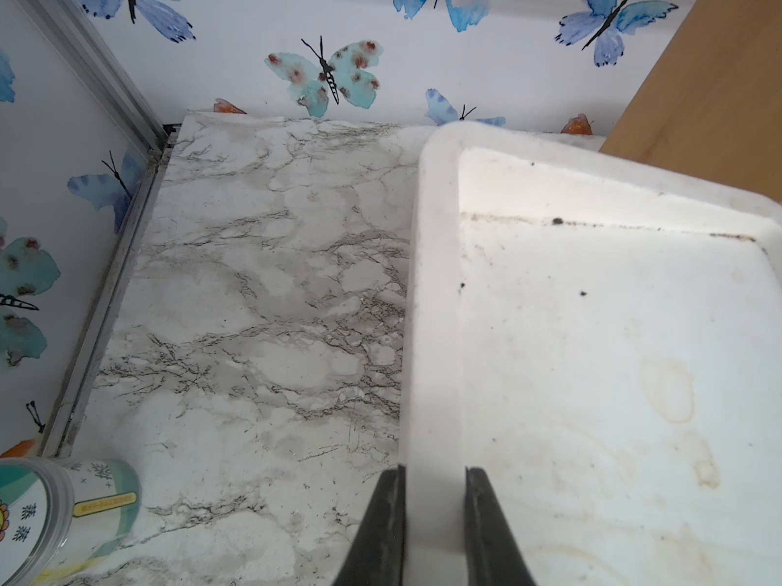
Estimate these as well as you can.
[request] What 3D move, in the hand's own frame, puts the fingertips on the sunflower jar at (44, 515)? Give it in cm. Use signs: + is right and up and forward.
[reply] [-25.7, -13.3, 7.2]
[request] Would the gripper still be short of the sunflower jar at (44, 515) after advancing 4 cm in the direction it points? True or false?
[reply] true
